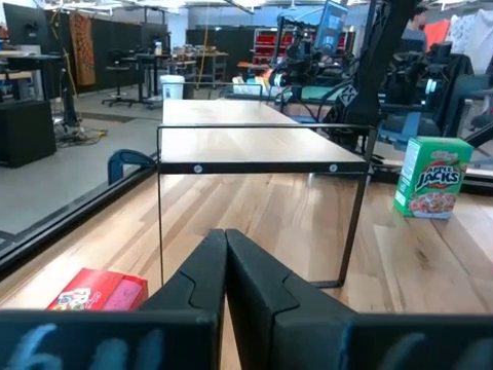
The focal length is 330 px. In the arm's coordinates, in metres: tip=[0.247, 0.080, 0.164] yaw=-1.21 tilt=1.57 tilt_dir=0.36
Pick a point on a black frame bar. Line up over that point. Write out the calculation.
Black frame bar: pixel (357, 168)
Going straight down, the gripper lands: below the picture
Offset right in the picture ≈ 0.142 m
Offset up in the picture ≈ 0.207 m
Picture right, in the arm's axes = (cos(yaw), sin(yaw)) = (cos(-1.21), sin(-1.21)) = (0.353, -0.936)
Picture up, in the arm's axes = (-sin(yaw), cos(yaw)) = (0.936, 0.353)
Move = offset right × picture right + offset up × picture up = 0.142 × (0.353, -0.936) + 0.207 × (0.936, 0.353) = (0.244, -0.060) m
Target = tip + move = (0.247, 0.080) + (0.244, -0.060) = (0.491, 0.020) m
Distance to move = √(0.244² + (-0.060)²) = 0.251 m
Lined up already (within 0.02 m)? 0.251 ≥ 0.02, so no
